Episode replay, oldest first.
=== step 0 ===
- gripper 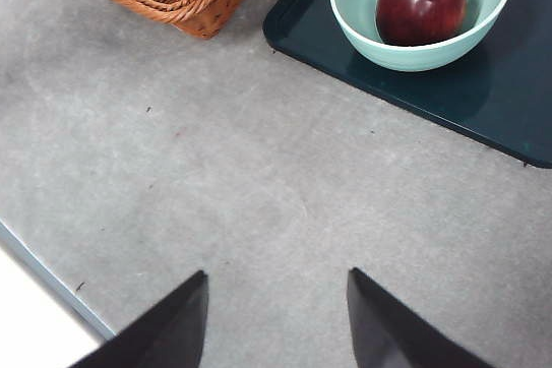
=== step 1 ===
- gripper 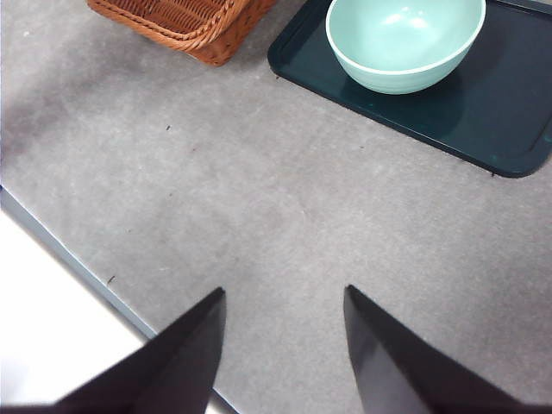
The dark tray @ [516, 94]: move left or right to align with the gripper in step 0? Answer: Left.
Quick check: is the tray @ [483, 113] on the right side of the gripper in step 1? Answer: Yes.
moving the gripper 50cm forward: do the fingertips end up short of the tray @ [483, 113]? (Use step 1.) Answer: No.
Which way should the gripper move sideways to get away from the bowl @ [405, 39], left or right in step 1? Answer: Left.
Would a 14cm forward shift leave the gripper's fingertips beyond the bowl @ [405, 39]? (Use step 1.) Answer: No.
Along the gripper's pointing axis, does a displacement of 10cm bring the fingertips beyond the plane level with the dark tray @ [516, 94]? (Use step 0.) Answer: No.
